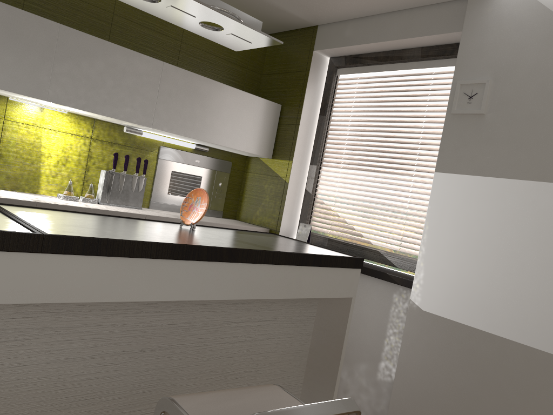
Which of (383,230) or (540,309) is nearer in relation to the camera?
(540,309)

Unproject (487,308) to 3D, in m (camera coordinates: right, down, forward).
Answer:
(1.04, 0.50, 2.37)

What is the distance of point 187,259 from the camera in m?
1.64

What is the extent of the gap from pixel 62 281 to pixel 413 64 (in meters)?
2.63

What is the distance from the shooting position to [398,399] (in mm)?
2657

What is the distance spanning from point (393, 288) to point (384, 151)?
96 centimetres

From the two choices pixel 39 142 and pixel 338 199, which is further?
pixel 338 199

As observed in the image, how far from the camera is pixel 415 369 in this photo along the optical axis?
2.61m

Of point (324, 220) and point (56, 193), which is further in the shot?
point (324, 220)

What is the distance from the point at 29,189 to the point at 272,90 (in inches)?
77.2

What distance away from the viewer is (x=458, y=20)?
2788 millimetres

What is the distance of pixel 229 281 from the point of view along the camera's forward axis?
1780mm

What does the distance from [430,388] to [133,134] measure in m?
2.42

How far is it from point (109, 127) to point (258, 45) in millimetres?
1558

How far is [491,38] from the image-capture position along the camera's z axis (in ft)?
8.25

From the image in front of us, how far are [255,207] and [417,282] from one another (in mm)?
1623

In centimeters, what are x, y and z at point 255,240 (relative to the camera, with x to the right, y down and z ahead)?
(-10, 15, 225)

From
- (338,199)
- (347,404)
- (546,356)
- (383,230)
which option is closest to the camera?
(347,404)

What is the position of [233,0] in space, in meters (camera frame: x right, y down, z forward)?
(-0.31, -1.48, 3.42)

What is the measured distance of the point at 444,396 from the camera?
2.47 metres

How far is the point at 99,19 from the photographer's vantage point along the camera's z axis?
3.09 meters

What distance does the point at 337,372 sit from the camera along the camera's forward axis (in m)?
2.32

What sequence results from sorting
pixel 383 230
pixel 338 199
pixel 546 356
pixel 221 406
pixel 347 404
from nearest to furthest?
pixel 347 404
pixel 221 406
pixel 546 356
pixel 383 230
pixel 338 199
